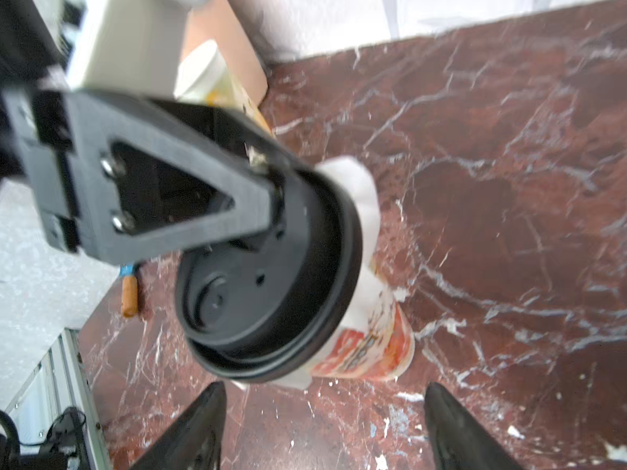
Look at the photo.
width across the black lid (cm)	4.9
length (the black lid) (cm)	8.3
